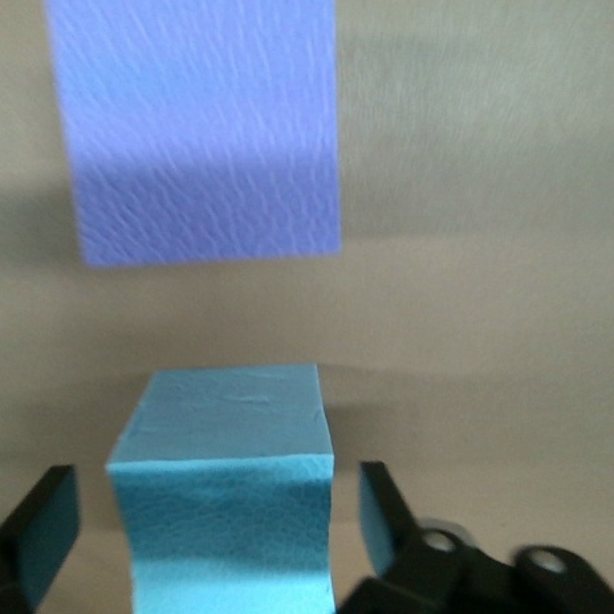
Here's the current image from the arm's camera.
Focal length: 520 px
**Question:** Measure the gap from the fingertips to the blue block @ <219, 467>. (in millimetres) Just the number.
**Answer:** 43

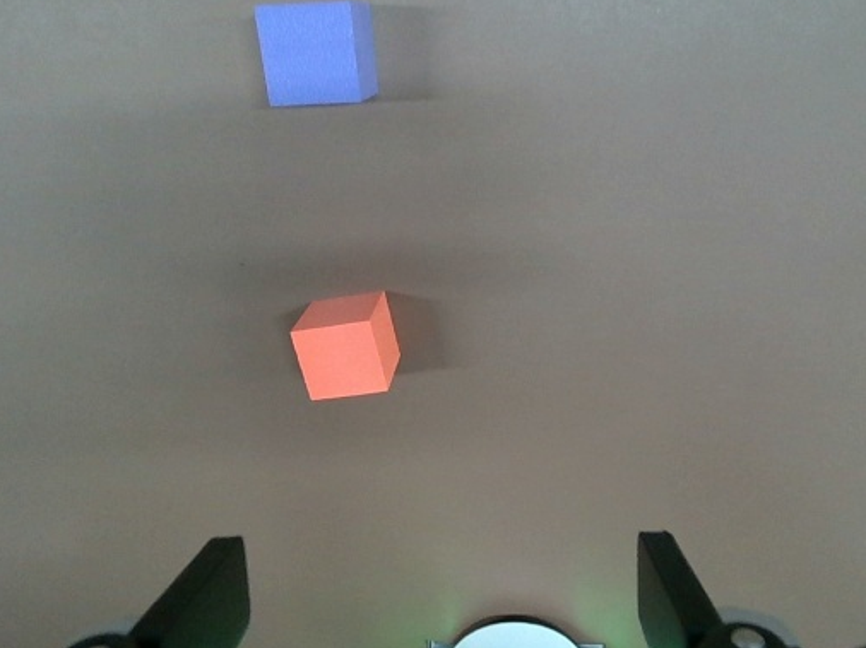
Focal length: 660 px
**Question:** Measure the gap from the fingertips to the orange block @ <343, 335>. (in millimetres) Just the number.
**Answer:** 339

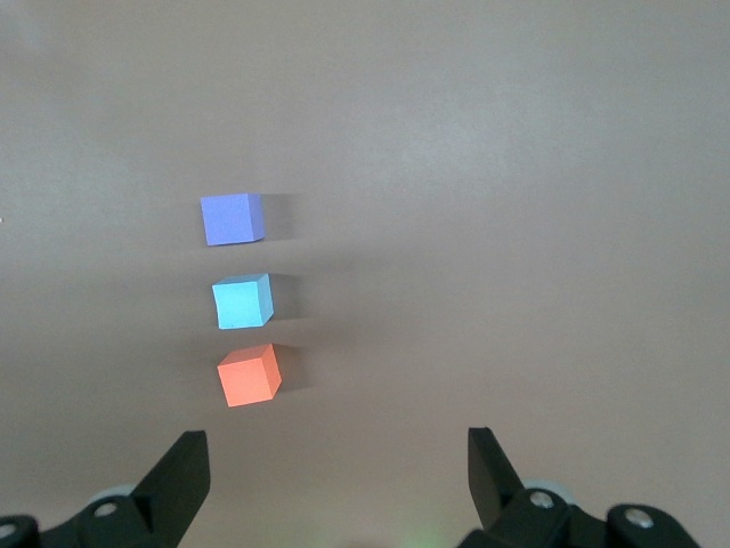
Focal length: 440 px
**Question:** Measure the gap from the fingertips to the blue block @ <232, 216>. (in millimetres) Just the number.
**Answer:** 436

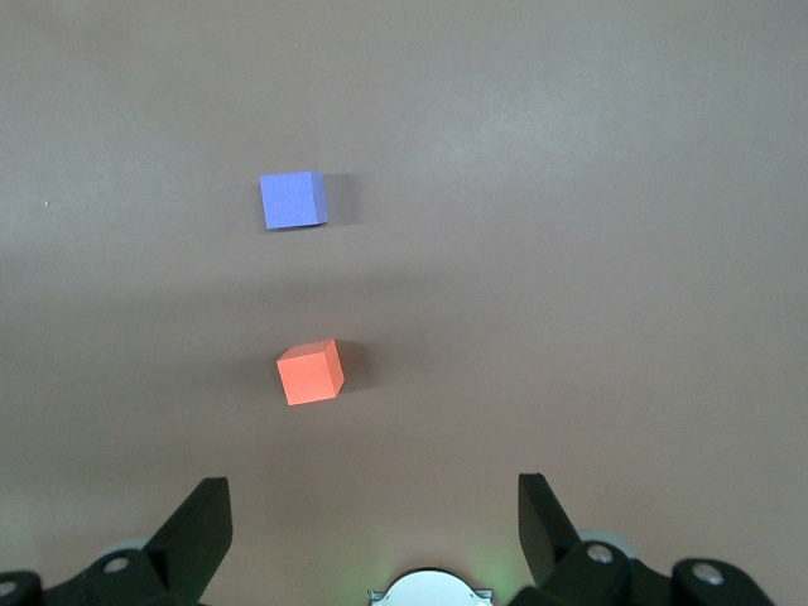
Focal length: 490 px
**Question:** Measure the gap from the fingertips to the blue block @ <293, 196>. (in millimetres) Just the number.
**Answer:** 448

